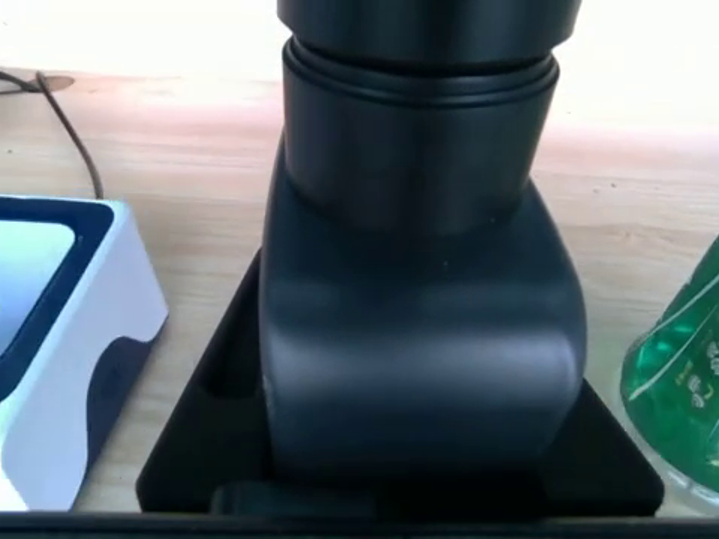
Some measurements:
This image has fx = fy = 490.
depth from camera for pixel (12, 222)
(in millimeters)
194
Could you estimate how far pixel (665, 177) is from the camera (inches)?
15.4
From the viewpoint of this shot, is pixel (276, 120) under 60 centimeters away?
yep
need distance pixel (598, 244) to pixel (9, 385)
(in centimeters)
32.6
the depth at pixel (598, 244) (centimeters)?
32.8
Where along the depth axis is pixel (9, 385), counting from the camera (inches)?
5.5
